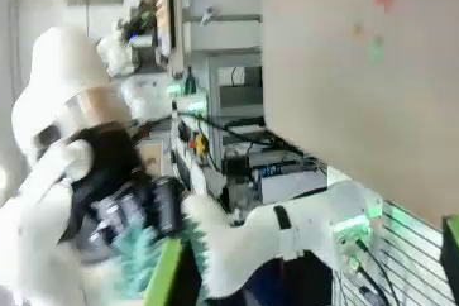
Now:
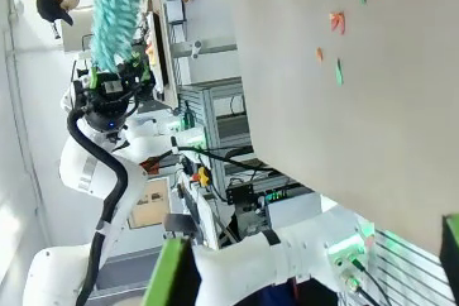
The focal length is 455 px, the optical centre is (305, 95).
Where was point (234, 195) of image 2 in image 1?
[229, 166]
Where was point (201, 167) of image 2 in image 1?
[199, 135]
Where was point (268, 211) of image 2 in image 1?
[261, 186]
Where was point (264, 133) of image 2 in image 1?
[283, 107]
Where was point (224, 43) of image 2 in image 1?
[235, 12]
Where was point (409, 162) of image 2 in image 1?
[445, 145]
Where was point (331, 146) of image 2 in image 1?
[359, 122]
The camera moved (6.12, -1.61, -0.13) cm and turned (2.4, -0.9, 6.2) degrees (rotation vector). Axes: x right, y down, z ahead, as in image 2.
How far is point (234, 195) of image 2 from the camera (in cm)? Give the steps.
Same point in image 1: (229, 166)
Lens distortion: small
With the camera's turn undone = (229, 166) rotated by (-2.4, 0.9, -6.2) degrees = (245, 193)
Parallax in x = 245 - 234 = 11 px
Pixels from centre = 245 - 305 = -60 px
Depth = (focal length × move right - pixels from centre × move ahead) / parallax = (455 × 6.12 - (-60) × (-0.13)) / 11 = (2784.6 - 7.8) / 11 = 2776.8 / 11 = 252.4 cm
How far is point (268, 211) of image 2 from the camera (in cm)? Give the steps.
Same point in image 1: (261, 186)
Lens distortion: small
With the camera's turn undone = (261, 186) rotated by (-2.4, 0.9, -6.2) degrees = (279, 210)
Parallax in x = 279 - 268 = 11 px
Pixels from centre = 279 - 305 = -26 px
Depth = (focal length × move right - pixels from centre × move ahead) / parallax = (455 × 6.12 - (-26) × (-0.13)) / 11 = (2784.6 - 3.38) / 11 = 2781.22 / 11 = 252.8 cm
